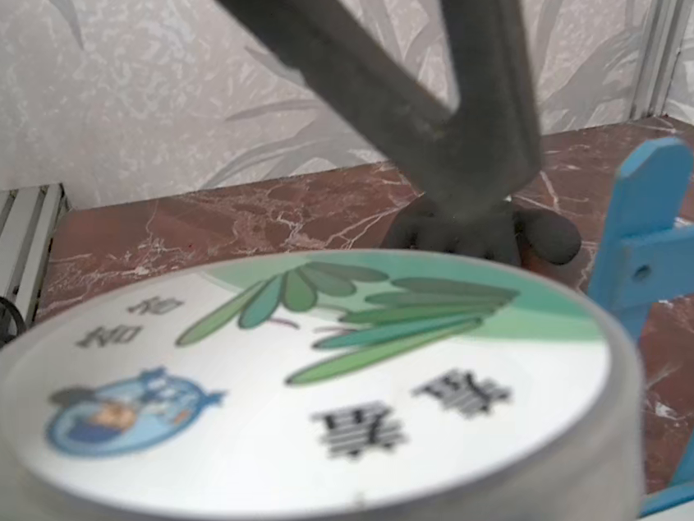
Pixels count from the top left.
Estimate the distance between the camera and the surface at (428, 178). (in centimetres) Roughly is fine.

Around 9 centimeters

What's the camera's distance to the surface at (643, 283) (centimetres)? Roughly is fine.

Around 16 centimeters

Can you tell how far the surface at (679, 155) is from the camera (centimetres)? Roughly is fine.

Around 15 centimeters

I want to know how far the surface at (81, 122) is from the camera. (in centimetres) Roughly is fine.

Around 56 centimeters

